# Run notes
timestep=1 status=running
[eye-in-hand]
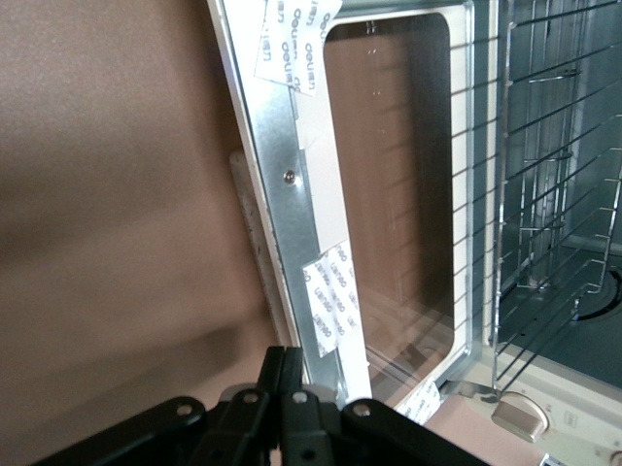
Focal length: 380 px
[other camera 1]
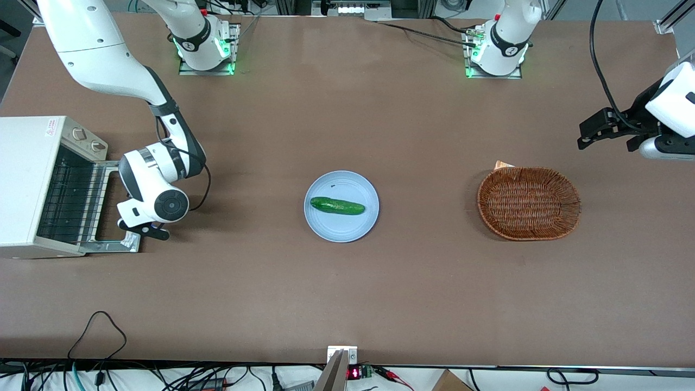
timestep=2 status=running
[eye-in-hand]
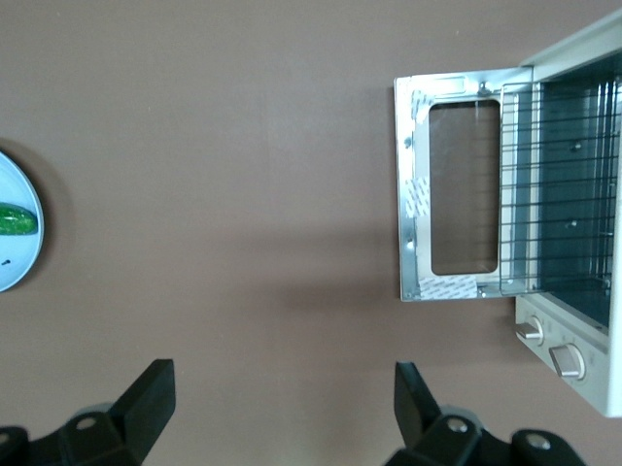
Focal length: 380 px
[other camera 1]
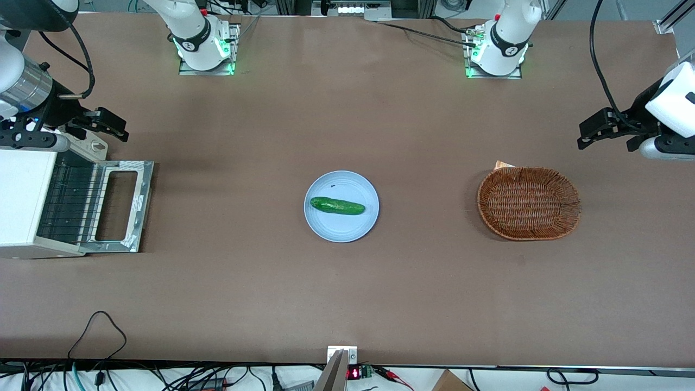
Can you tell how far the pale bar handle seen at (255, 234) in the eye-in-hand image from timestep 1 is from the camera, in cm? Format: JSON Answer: {"result_cm": 17.4}
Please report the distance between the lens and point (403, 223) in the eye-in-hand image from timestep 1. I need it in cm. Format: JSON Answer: {"result_cm": 26.4}
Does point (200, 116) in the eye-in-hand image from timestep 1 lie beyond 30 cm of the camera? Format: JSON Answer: {"result": false}
